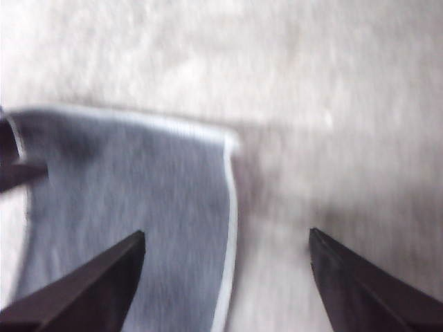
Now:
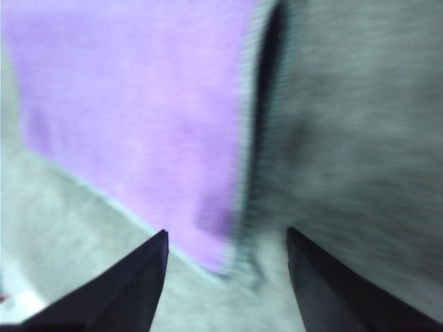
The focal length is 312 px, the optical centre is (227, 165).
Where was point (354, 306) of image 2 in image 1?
on the gripper
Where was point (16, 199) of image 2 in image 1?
out of view
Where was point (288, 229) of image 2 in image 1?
on the gripper
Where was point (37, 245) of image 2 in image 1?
out of view
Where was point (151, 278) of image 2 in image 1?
on the gripper
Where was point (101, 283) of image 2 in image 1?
on the gripper
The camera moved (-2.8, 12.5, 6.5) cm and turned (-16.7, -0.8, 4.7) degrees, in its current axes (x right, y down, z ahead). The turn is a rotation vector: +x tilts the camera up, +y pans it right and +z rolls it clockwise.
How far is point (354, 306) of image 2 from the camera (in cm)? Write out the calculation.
Same point in image 1: it moves with the camera, so can't triangulate
Estimated depth ≈ 7.3 cm
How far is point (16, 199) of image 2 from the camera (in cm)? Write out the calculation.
Same point in image 1: out of view, so can't triangulate
Estimated depth ≈ 33.2 cm
